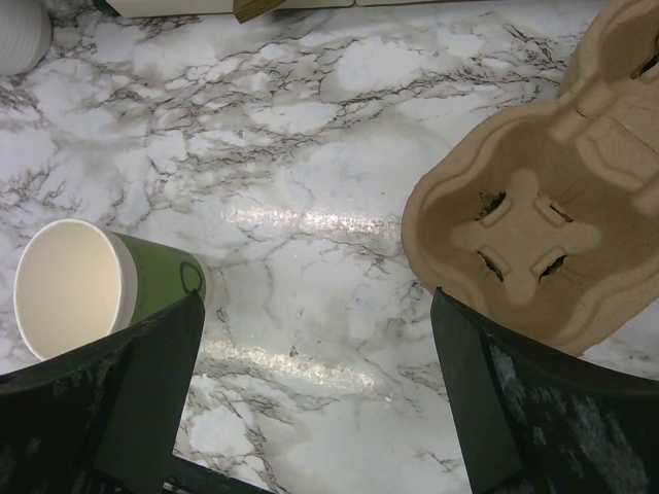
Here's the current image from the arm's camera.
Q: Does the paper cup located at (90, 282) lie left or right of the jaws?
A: left
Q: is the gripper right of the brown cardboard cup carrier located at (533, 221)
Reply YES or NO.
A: NO
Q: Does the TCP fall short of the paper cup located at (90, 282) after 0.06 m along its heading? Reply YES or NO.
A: YES
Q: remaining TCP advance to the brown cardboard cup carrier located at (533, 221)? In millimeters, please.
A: 69
